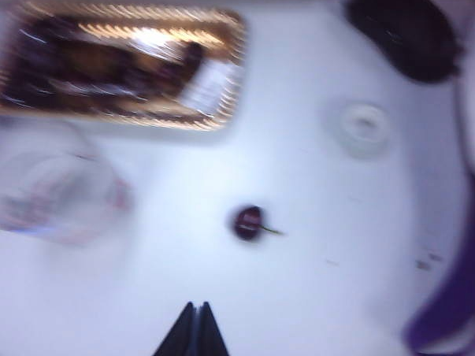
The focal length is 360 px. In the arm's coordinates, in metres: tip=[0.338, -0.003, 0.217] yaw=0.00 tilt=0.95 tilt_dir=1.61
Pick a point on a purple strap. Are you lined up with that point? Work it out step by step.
Purple strap: pixel (454, 305)
Spot straight below the gripper: (235, 314)
Offset right in the picture ~ 0.162 m
Offset up in the picture ~ 0.010 m
Picture right, in the arm's axes = (cos(yaw), sin(yaw)) = (cos(0.00), sin(0.00)) = (1.000, 0.000)
Picture up, in the arm's axes = (-sin(yaw), cos(yaw)) = (0.000, 1.000)
Move = offset right * picture right + offset up * picture up = 0.162 * (1.000, 0.000) + 0.010 * (0.000, 1.000) = (0.162, 0.010) m
New position = tip + move = (0.338, -0.003) + (0.162, 0.010) = (0.500, 0.007) m
Length of the move = sqrt(0.162**2 + 0.010**2) = 0.162 m
Lined up (within 0.02 m)? 0.162 >= 0.02, so no
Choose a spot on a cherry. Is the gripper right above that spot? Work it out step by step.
Cherry: pixel (247, 225)
Spot straight below the gripper: (235, 314)
Offset right in the picture ~ 0.009 m
Offset up in the picture ~ 0.063 m
Picture right, in the arm's axes = (cos(yaw), sin(yaw)) = (cos(0.00), sin(0.00)) = (1.000, 0.000)
Picture up, in the arm's axes = (-sin(yaw), cos(yaw)) = (0.000, 1.000)
Move = offset right * picture right + offset up * picture up = 0.009 * (1.000, 0.000) + 0.063 * (0.000, 1.000) = (0.009, 0.063) m
New position = tip + move = (0.338, -0.003) + (0.009, 0.063) = (0.347, 0.060) m
Length of the move = sqrt(0.009**2 + 0.063**2) = 0.064 m
Lined up (within 0.02 m)? 0.064 >= 0.02, so no
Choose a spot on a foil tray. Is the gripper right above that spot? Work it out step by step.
Foil tray: pixel (116, 25)
Spot straight below the gripper: (235, 314)
Offset right in the picture ~ -0.126 m
Offset up in the picture ~ 0.273 m
Picture right, in the arm's axes = (cos(yaw), sin(yaw)) = (cos(0.00), sin(0.00)) = (1.000, 0.000)
Picture up, in the arm's axes = (-sin(yaw), cos(yaw)) = (0.000, 1.000)
Move = offset right * picture right + offset up * picture up = -0.126 * (1.000, 0.000) + 0.273 * (0.000, 1.000) = (-0.126, 0.273) m
New position = tip + move = (0.338, -0.003) + (-0.126, 0.273) = (0.212, 0.270) m
Length of the move = sqrt((-0.126)**2 + 0.273**2) = 0.301 m
Lined up (within 0.02 m)? 0.301 >= 0.02, so no
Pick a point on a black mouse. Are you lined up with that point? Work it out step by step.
Black mouse: pixel (412, 32)
Spot straight below the gripper: (235, 314)
Offset right in the picture ~ 0.156 m
Offset up in the picture ~ 0.236 m
Picture right, in the arm's axes = (cos(yaw), sin(yaw)) = (cos(0.00), sin(0.00)) = (1.000, 0.000)
Picture up, in the arm's axes = (-sin(yaw), cos(yaw)) = (0.000, 1.000)
Move = offset right * picture right + offset up * picture up = 0.156 * (1.000, 0.000) + 0.236 * (0.000, 1.000) = (0.156, 0.236) m
New position = tip + move = (0.338, -0.003) + (0.156, 0.236) = (0.494, 0.233) m
Length of the move = sqrt(0.156**2 + 0.236**2) = 0.283 m
Lined up (within 0.02 m)? 0.283 >= 0.02, so no
